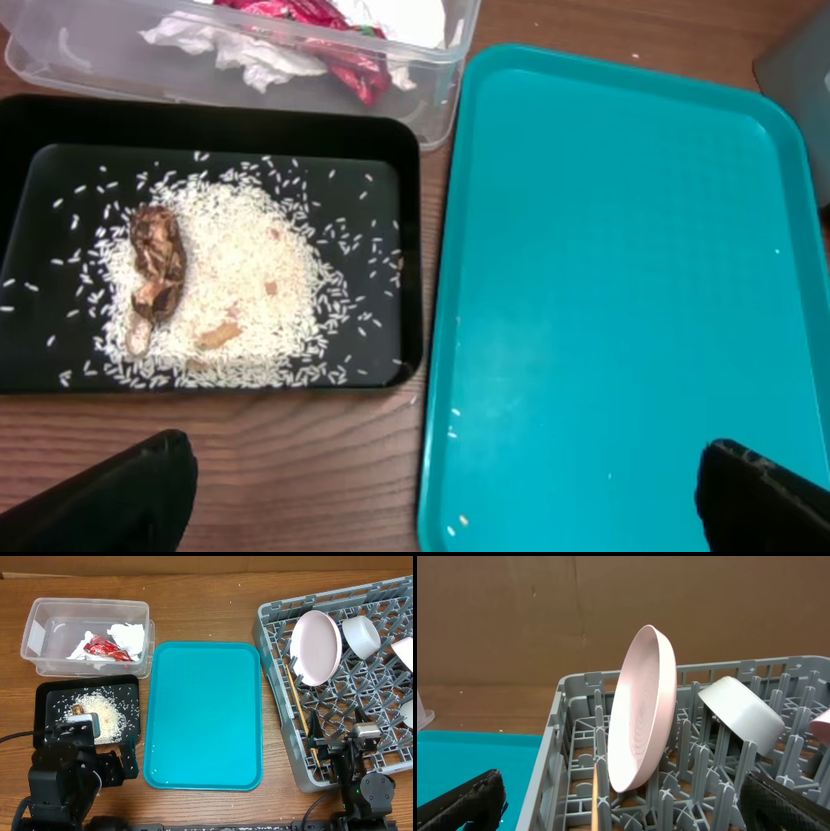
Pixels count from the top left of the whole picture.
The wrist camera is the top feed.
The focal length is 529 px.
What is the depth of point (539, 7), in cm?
48.2
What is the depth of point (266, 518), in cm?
30.2
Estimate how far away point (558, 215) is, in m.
0.40
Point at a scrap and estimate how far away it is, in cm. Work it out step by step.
Position in the image: (153, 272)
Opposite edges: (155, 327), (159, 205)
Size in the image = √((159 - 155)² + (327 - 205)²) = 122 px
Physical size ≈ 7.6 cm
Depth = focal length · physical size / size in the image = 529 · 7.6 / 122 = 33.0 cm
